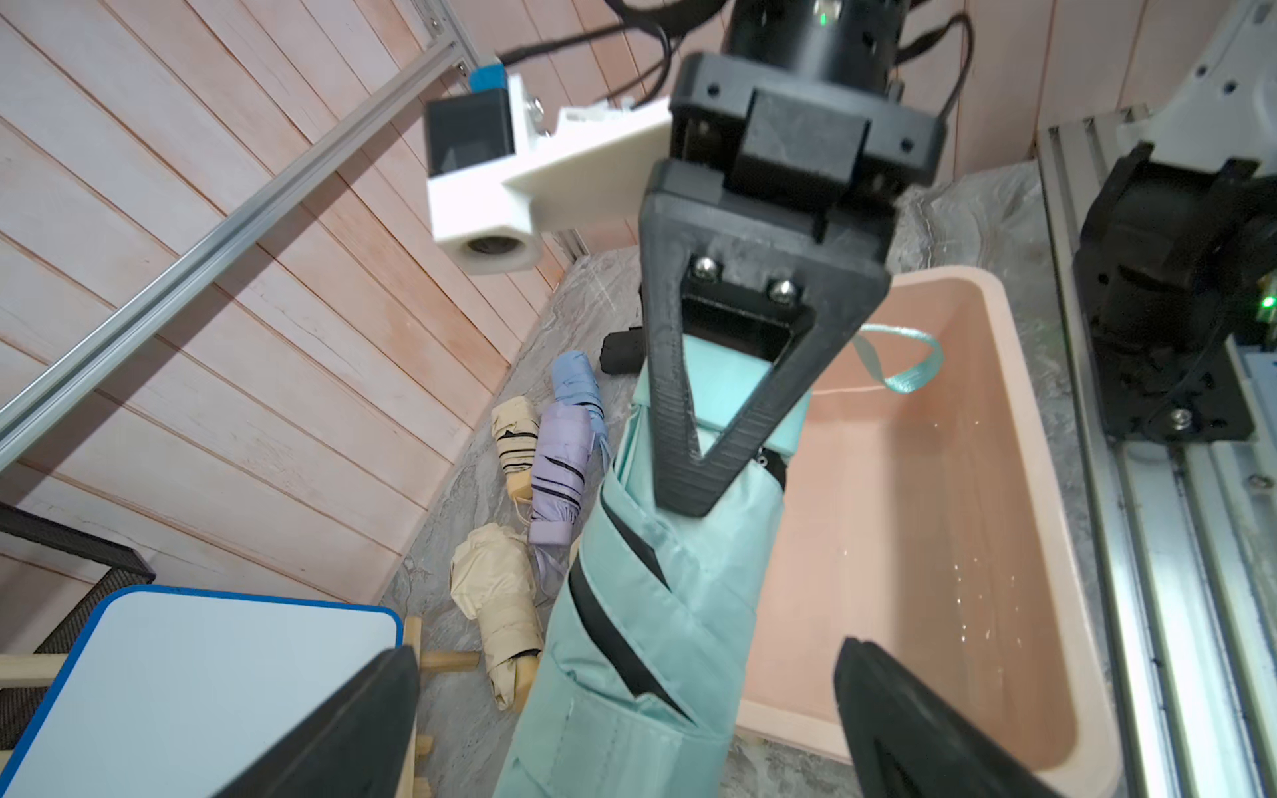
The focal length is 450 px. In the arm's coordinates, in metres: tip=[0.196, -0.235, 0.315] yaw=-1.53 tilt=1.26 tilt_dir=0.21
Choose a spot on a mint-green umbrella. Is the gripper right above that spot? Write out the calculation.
Mint-green umbrella: pixel (664, 623)
Spot straight below the gripper: (699, 704)
Error right in the image ≈ -0.003 m
Error up in the image ≈ 0.016 m
Image right, in the arm's axes = (cos(yaw), sin(yaw)) = (cos(-1.53), sin(-1.53)) = (0.041, -0.999)
Image up, in the arm's axes = (-sin(yaw), cos(yaw)) = (0.999, 0.041)
Move = error right × image right + error up × image up = -0.003 × (0.041, -0.999) + 0.016 × (0.999, 0.041) = (0.016, 0.004) m
Goal = tip + move = (0.196, -0.235) + (0.016, 0.004) = (0.212, -0.231) m
Length of the move = √(0.016² + 0.004²) = 0.016 m
Lined up (within 0.02 m)? 0.016 < 0.02, so yes
